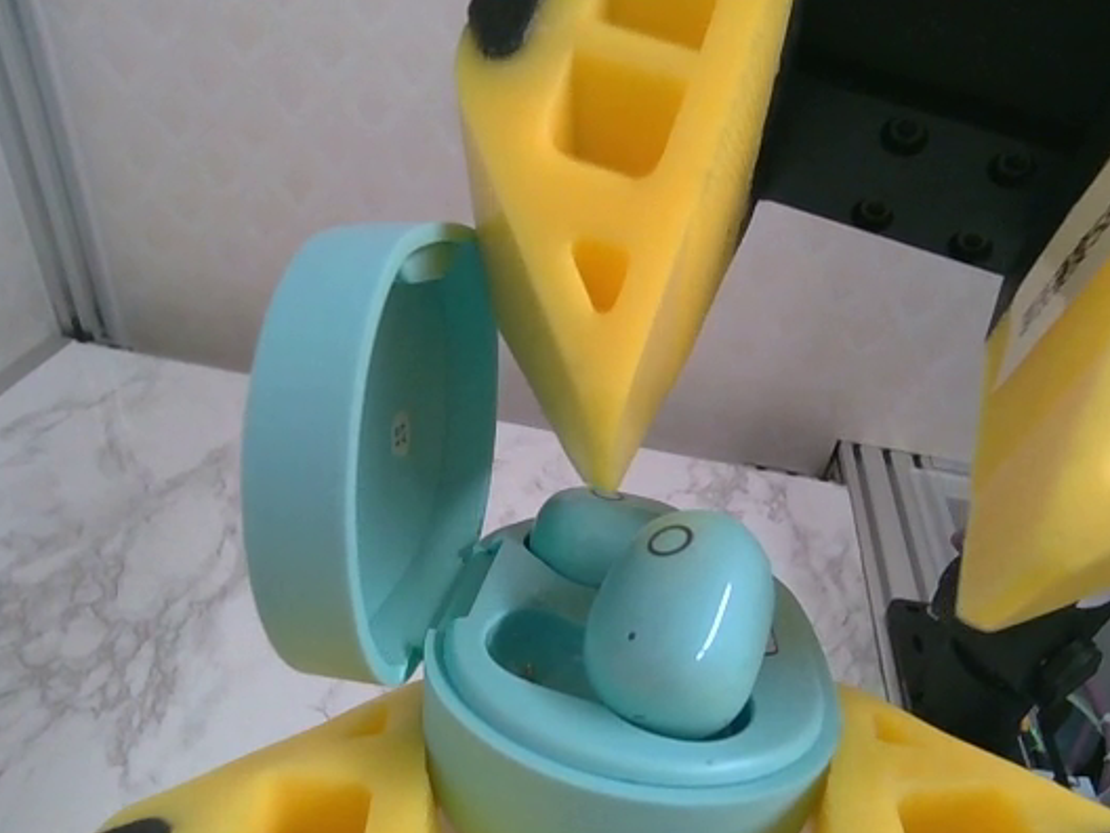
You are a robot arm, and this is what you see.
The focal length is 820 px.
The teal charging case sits 0.060 meters from the camera.
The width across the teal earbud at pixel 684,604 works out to 0.015 meters.
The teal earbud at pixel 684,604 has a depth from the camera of 0.066 meters.
